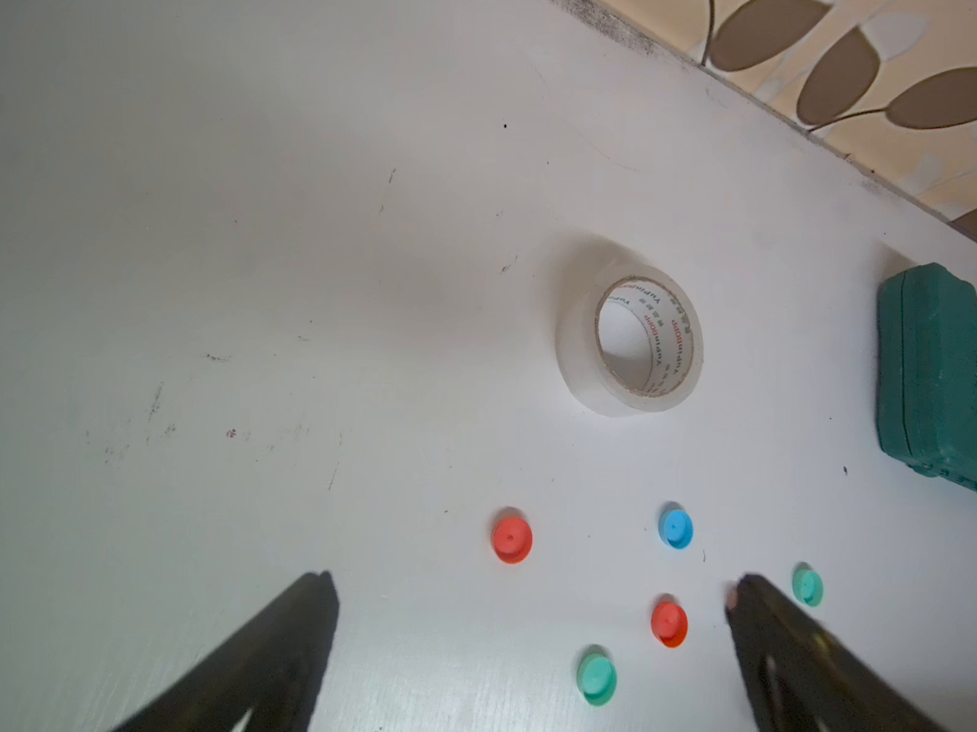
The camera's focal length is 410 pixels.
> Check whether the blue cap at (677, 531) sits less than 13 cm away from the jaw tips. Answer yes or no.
no
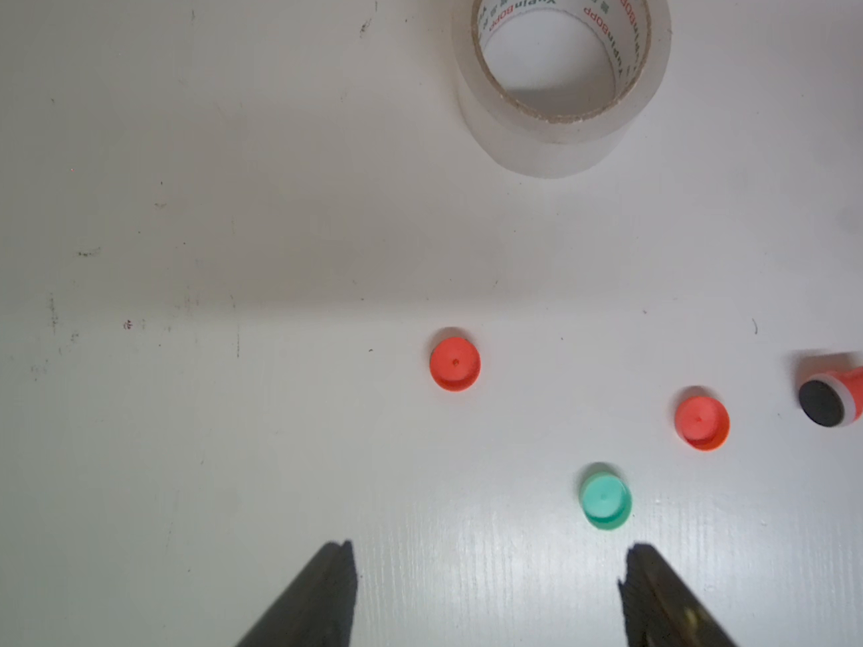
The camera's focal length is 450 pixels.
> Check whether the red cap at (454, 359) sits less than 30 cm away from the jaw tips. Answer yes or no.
yes
